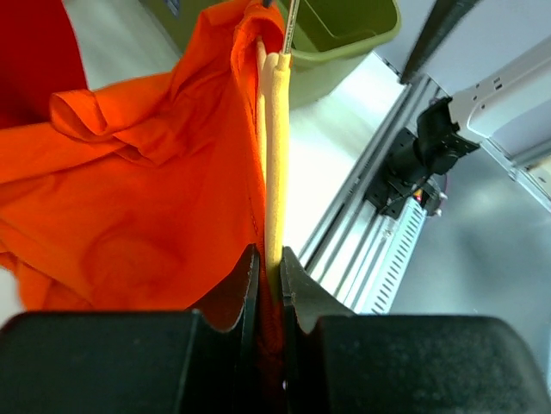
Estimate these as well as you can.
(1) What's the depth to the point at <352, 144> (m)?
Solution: approximately 0.578 m
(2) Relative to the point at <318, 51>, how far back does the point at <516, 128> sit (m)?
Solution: approximately 0.152 m
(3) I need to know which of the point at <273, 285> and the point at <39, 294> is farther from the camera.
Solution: the point at <39, 294>
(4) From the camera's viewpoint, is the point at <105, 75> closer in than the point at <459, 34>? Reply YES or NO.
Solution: YES
